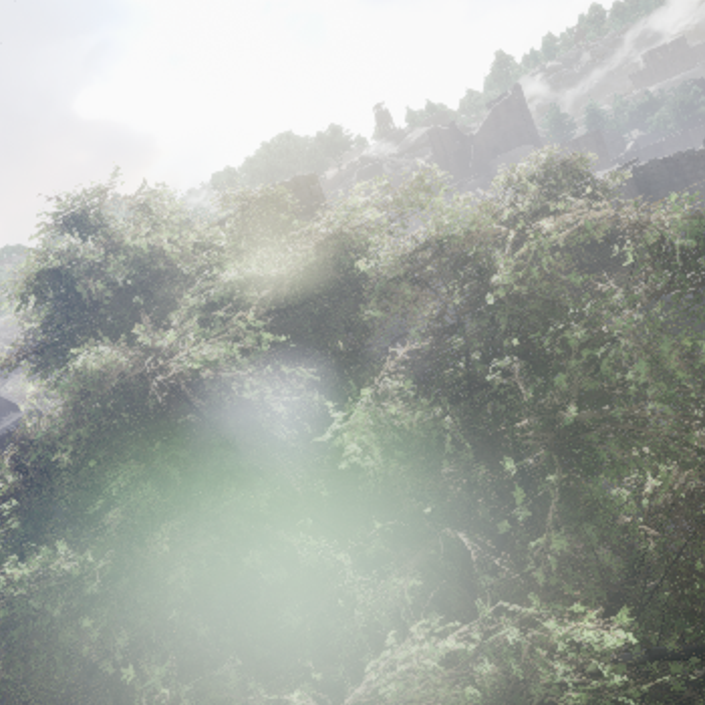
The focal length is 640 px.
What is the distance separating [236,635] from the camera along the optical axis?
3.85 meters

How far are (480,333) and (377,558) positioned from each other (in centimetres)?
188

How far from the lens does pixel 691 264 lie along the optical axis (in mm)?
3984

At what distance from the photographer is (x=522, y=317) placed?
4958mm

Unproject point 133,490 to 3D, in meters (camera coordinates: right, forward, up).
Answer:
(-1.35, 3.85, -0.84)

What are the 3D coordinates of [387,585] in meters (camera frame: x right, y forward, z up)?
(0.15, 3.33, -1.16)

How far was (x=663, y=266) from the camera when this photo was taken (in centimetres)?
397

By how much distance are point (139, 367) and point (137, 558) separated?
1.14 meters

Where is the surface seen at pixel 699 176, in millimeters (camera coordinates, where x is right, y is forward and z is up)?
(17370, 34933, 9042)

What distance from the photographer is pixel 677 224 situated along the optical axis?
4229 mm

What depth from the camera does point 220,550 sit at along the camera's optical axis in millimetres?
3747

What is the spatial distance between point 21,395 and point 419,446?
63.5 m

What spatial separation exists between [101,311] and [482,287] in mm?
3982

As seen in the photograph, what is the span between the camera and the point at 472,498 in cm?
507

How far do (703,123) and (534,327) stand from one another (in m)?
93.2

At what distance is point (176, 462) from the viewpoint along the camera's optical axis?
13.2 feet

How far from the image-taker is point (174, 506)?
3616mm
